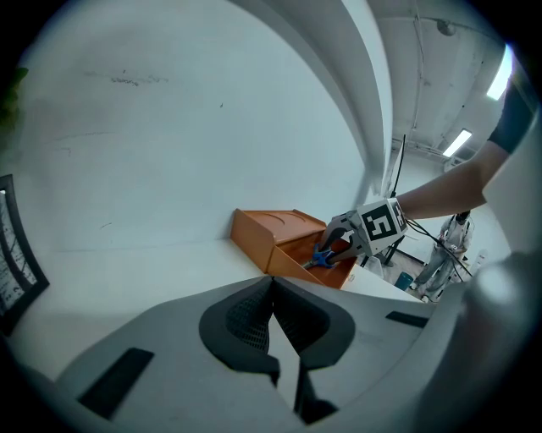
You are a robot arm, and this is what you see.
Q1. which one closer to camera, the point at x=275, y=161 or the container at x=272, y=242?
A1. the container at x=272, y=242

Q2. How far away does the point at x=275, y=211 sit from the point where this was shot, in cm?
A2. 45.9 cm

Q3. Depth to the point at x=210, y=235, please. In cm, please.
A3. 33.7 cm

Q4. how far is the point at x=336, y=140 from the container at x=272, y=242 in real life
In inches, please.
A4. 27.9 in

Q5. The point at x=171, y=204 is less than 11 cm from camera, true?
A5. no

